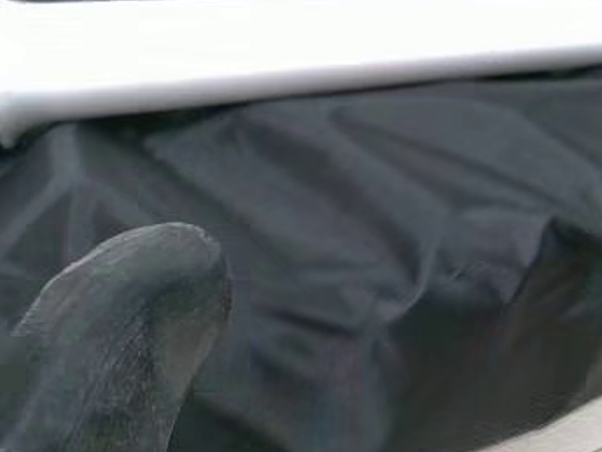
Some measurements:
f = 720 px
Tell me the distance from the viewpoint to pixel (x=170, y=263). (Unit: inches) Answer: 3.3
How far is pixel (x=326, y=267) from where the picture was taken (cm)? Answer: 17.8
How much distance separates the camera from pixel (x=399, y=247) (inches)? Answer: 7.1
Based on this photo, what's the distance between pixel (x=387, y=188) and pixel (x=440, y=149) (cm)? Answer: 2.4
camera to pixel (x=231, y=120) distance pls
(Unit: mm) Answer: 217
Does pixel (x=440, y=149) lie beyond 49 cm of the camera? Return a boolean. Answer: False
